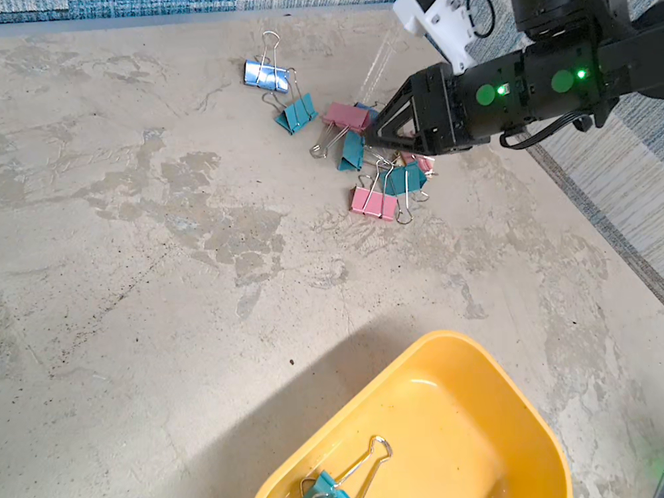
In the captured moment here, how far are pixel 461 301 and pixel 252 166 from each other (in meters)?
0.255

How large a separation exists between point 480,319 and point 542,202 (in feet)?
0.846

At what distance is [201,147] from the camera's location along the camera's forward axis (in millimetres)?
454

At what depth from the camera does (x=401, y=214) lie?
507 millimetres

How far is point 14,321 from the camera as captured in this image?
0.316 m

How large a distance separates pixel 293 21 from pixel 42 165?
1.251 feet

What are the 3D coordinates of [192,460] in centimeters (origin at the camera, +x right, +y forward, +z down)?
(-9.4, 30.6, 13.6)

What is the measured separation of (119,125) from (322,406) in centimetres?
30.2

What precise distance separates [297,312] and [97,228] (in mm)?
170

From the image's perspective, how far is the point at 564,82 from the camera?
328mm

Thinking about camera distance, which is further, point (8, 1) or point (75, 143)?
point (8, 1)

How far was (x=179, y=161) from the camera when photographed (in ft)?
1.429

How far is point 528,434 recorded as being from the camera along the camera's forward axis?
34.9cm

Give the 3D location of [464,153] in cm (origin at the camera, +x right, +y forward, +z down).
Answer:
(18.8, 62.0, -12.4)

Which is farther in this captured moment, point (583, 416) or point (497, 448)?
point (583, 416)

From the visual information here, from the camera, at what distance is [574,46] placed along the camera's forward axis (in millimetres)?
322

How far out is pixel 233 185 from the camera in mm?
443

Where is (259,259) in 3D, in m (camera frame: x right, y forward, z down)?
(-0.064, 0.408, 0.010)

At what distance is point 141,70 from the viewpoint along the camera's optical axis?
0.480 metres

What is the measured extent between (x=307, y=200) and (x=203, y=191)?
102 millimetres

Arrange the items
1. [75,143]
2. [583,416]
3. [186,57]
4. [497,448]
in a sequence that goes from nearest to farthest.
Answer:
[497,448] < [75,143] < [583,416] < [186,57]

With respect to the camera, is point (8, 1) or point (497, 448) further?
point (8, 1)

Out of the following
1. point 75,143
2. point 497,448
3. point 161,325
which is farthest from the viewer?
point 75,143
